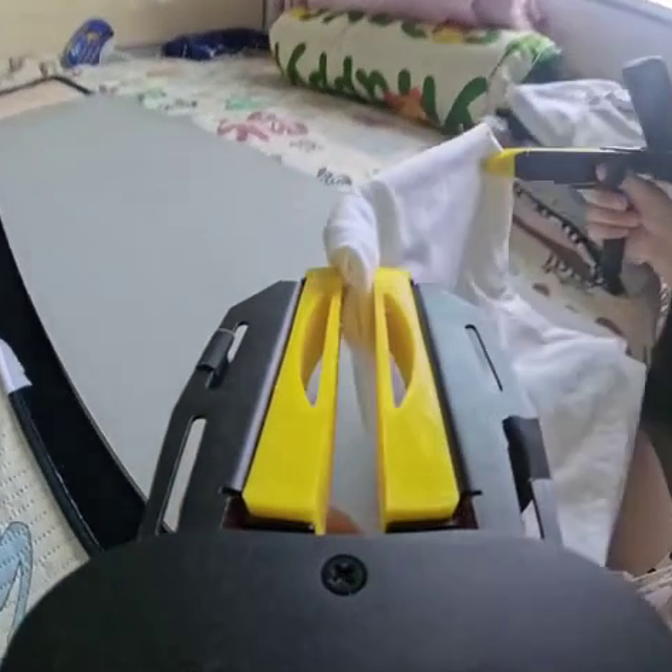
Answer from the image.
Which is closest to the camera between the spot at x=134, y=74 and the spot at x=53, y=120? The spot at x=53, y=120.
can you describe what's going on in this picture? a gripper with yellow jaws is holding part of a white cloth, and a second yellow-tipped gripper held by a person has another part of it. they're over a grey board lying on a patterned bed-like surface. a rolled or bundled item with a green and white pattern sits in the background.
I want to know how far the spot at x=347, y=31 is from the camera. About 1.6 meters.
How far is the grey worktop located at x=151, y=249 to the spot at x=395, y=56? About 1.5 meters.
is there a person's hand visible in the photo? yes, there's a hand on the right side holding a black tool.
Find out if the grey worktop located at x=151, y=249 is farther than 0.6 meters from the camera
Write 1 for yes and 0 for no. 1
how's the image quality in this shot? it's a bit soft and blurry overall, especially toward the background.
